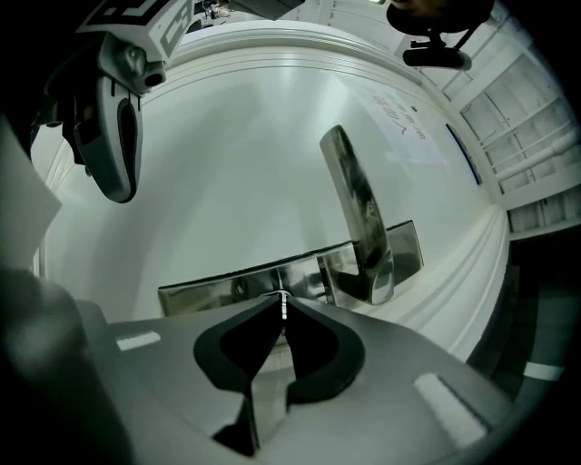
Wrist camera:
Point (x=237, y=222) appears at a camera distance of 14 cm.
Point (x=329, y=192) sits 16 cm from the camera.
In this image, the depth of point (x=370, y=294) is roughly 8 cm.
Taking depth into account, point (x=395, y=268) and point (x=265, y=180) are 19 cm apart.
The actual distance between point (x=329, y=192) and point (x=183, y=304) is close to 21 cm.
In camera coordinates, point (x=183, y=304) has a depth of 11 cm.
